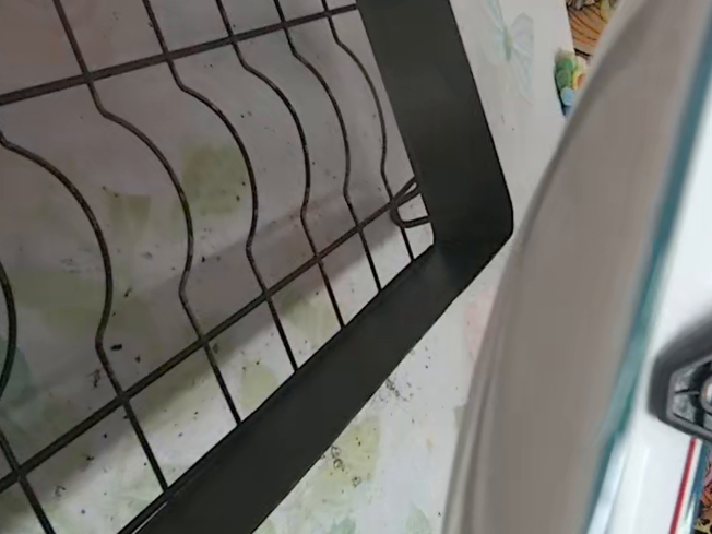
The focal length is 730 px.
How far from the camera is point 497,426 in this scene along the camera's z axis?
0.231 feet

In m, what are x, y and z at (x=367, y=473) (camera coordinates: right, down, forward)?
(0.007, 0.093, 0.363)

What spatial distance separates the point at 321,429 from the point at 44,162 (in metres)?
0.117

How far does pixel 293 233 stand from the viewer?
0.338m

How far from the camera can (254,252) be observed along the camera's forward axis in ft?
1.041

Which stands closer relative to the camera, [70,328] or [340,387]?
[70,328]

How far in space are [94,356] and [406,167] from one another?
0.203 meters

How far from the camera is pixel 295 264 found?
337 mm

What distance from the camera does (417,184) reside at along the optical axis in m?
0.400

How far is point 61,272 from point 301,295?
0.371 ft

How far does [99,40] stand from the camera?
266mm

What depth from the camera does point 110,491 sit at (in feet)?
0.841

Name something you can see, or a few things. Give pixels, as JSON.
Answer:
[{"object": "plate", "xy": [554, 403]}]

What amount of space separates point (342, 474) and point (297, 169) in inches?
5.28

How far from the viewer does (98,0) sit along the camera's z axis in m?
0.266

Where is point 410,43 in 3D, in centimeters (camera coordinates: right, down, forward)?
(2.9, -10.5, 36.4)

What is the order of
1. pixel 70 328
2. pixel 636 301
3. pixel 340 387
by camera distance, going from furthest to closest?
pixel 340 387 → pixel 70 328 → pixel 636 301
